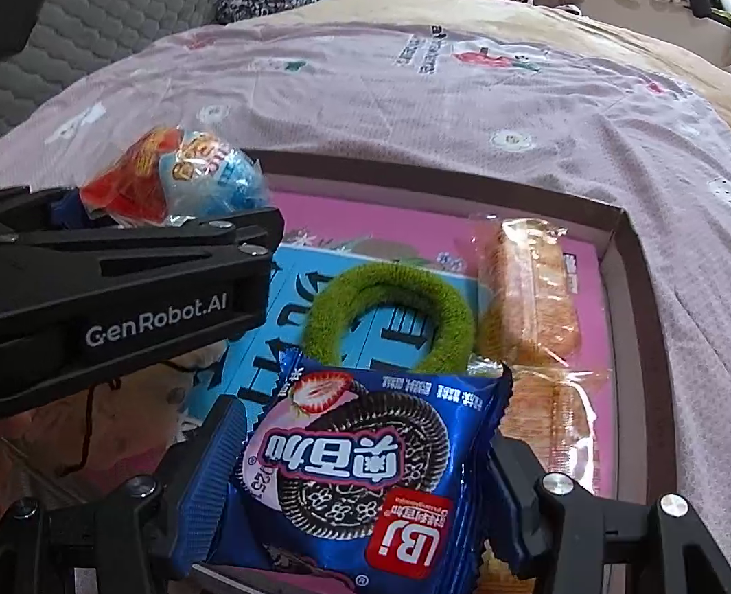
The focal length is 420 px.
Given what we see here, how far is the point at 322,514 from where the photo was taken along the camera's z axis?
82mm

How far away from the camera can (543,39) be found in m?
0.655

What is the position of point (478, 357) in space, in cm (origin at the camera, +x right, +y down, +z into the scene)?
(4.6, 2.4, 16.4)

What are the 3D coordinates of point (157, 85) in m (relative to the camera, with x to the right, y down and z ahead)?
(-0.263, -0.270, 0.442)

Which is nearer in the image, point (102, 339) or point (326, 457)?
point (102, 339)

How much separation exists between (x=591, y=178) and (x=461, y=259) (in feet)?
0.457

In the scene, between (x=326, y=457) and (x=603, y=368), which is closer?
(x=326, y=457)

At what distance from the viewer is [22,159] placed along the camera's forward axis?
0.344 meters

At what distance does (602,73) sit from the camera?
477mm

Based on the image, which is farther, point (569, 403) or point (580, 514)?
point (569, 403)

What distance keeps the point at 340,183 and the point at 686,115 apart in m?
0.479

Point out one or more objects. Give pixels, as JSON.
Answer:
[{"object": "fuzzy green ring-shaped hair band", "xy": [389, 314]}]

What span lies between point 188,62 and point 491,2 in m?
0.985

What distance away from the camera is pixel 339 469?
0.089 metres

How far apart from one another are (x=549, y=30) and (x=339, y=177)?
82.3 cm

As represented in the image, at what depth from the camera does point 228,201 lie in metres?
0.148

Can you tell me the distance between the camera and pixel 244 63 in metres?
0.461

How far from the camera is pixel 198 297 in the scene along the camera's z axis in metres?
0.084
